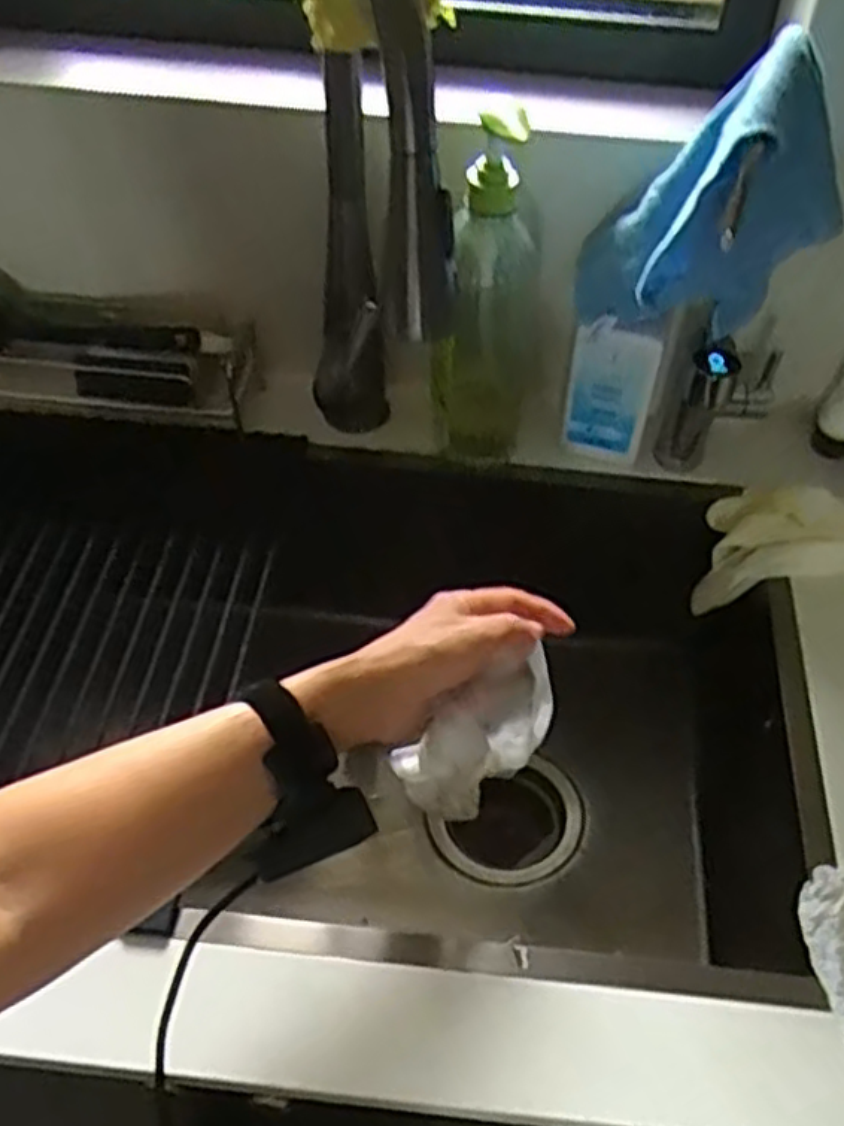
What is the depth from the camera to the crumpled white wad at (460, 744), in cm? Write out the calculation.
Edges: (408, 802), (549, 671)
Actual span parallel to the image plane ≈ 12.6 cm
Span in pixels = √((549 - 408)² + (802 - 671)²) = 192 px
Focal length ≈ 940 px
Depth = focal length · actual span / span in pixels = 940 · 12.6 / 192 = 61.7 cm
